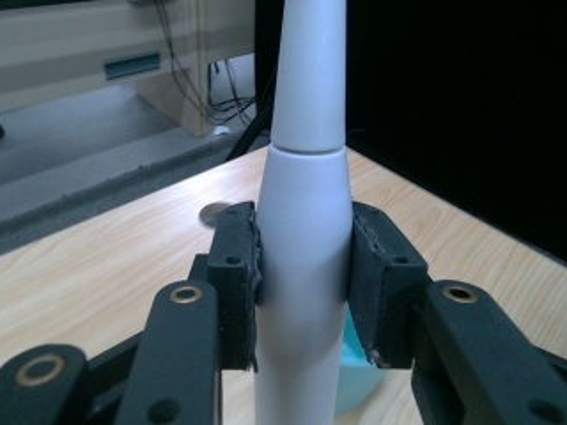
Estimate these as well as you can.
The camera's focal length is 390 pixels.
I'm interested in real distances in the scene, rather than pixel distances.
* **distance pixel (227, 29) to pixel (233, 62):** 40 cm.
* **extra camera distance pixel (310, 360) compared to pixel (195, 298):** 3 cm.
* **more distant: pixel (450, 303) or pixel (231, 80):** Pixel (231, 80).
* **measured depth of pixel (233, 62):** 194 cm.
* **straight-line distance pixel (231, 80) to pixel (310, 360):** 197 cm.
